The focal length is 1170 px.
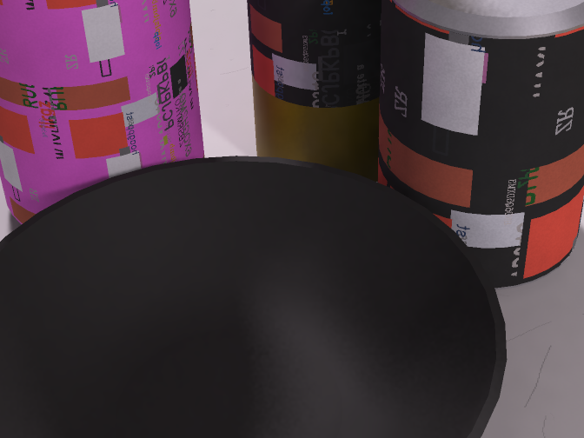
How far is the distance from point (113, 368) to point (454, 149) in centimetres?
13.1

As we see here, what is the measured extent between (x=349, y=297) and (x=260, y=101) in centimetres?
9.6

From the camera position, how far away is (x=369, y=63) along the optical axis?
0.424 m

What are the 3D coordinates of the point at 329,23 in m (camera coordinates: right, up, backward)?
(0.013, 0.068, -0.409)

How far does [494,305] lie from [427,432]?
43 millimetres

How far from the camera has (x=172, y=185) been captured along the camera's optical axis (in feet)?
1.332

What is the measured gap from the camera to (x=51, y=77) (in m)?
0.383

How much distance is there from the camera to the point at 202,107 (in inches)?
19.87

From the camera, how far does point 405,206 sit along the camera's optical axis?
1.266ft

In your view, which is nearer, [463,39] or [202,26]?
[463,39]

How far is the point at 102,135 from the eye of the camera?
15.70 inches

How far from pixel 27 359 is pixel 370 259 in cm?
11.6

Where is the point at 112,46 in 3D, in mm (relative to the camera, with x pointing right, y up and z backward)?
(-58, 56, -379)

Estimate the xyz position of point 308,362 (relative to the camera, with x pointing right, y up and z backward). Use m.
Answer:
(0.006, -0.047, -0.383)

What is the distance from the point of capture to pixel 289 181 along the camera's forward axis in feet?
1.329

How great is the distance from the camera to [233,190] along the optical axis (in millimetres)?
409

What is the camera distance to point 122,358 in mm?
387

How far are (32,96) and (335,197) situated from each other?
0.349ft

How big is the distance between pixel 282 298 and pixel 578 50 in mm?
129
